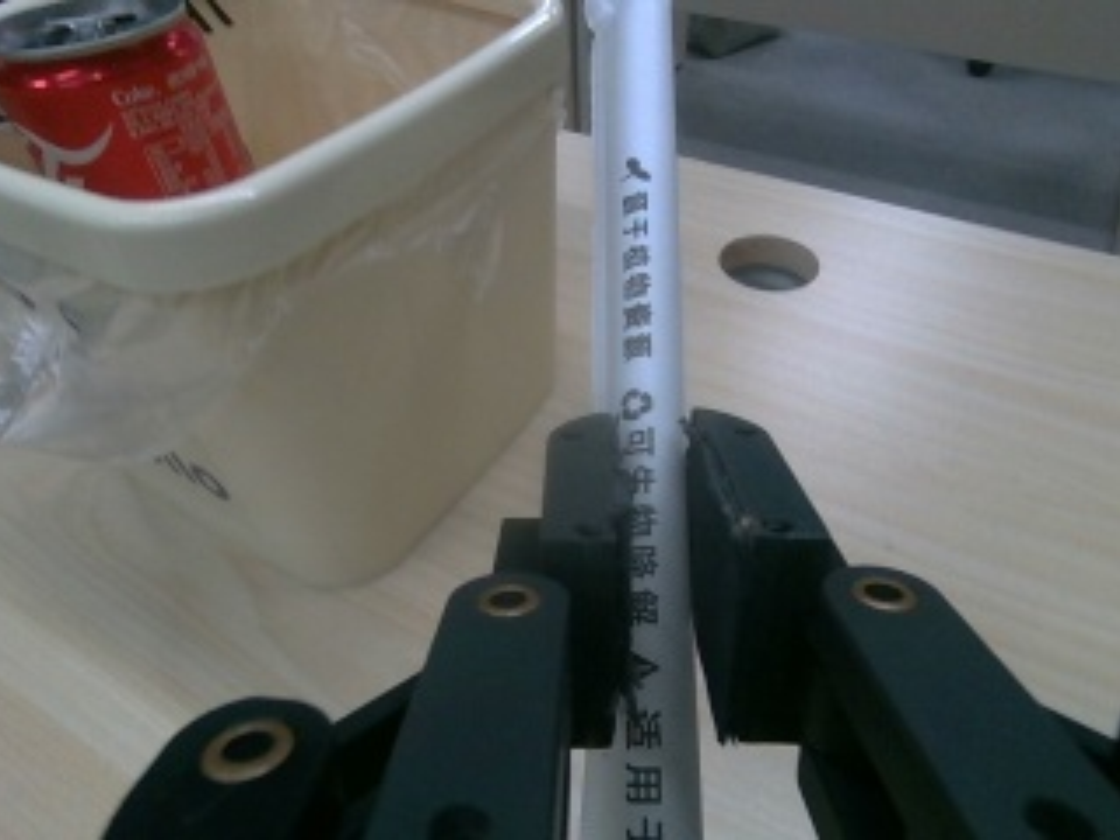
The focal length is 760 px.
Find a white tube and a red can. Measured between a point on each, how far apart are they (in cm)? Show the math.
White tube: at (635, 330), depth ≈ 10.9 cm
Red can: at (117, 106), depth ≈ 19.8 cm
Offset in the image plane ≈ 14.7 cm
Depth offset = 19.8 - 10.9 = 8.9 cm
Total distance = √(offset in the image plane² + depth offset²) = √(14.7² + 8.9²) = 17.2 cm
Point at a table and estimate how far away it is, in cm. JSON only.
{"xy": [1065, 456], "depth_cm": 28.9}
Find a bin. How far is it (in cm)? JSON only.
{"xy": [274, 225], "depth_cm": 15.7}
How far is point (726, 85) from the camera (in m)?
1.915
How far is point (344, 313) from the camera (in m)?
0.190
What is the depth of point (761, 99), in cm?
186.0
